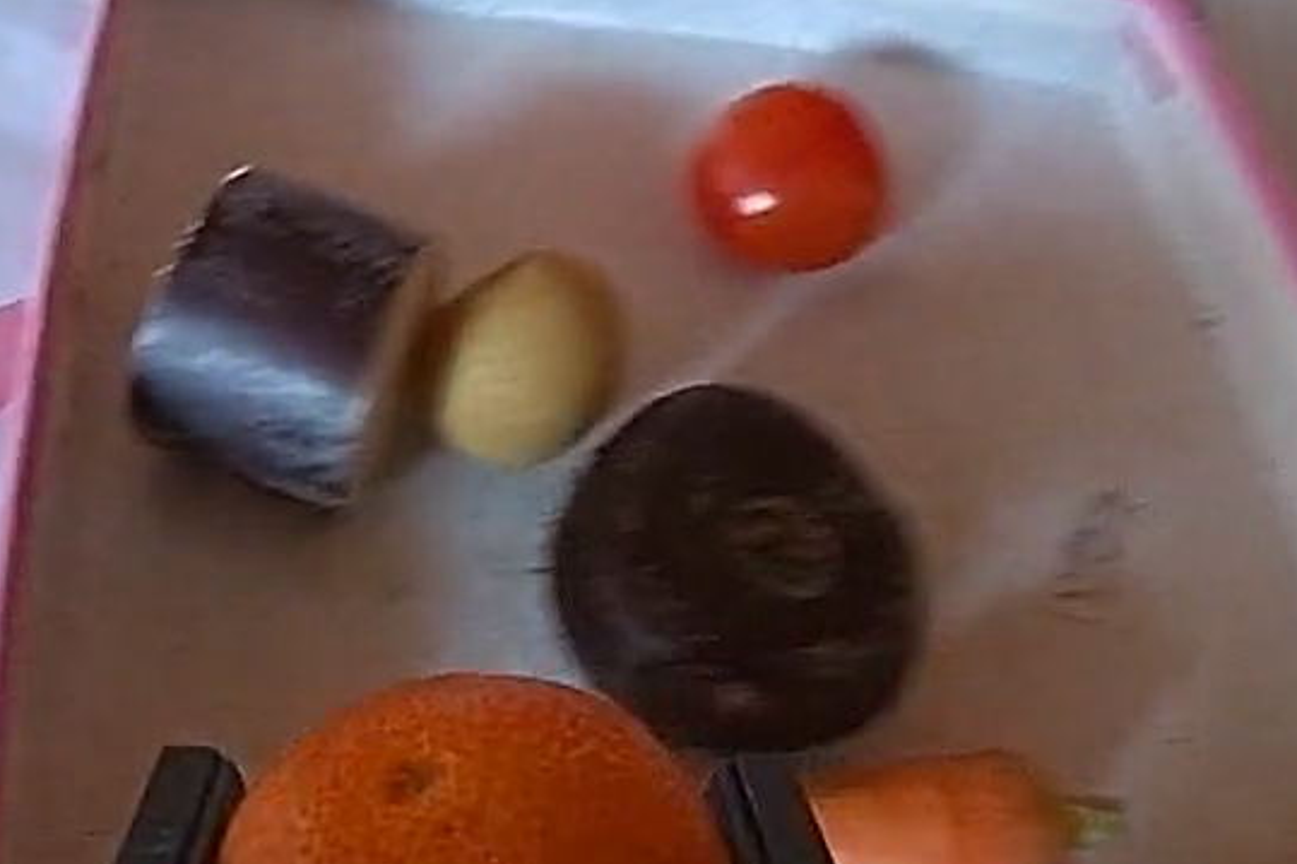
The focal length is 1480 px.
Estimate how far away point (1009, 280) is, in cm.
22.7
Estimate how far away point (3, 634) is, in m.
0.135
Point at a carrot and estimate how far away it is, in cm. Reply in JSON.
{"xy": [939, 833], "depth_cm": 14.6}
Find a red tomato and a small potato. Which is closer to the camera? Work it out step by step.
Red tomato: pixel (788, 176), depth ≈ 20.3 cm
Small potato: pixel (523, 357), depth ≈ 17.2 cm
Depths: 17.2 < 20.3
Closer to the camera: small potato
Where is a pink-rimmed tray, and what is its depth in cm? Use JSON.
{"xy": [63, 367], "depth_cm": 16.6}
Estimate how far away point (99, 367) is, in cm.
18.0
